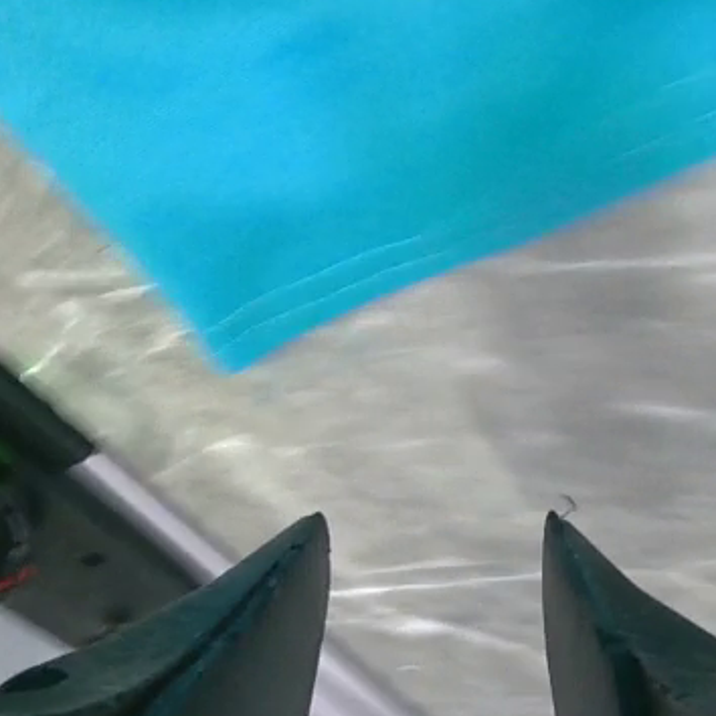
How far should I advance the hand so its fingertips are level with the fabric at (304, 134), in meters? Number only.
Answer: 0.064
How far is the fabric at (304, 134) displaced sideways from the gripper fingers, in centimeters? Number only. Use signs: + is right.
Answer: -2.6
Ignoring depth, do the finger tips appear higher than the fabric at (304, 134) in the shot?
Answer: no
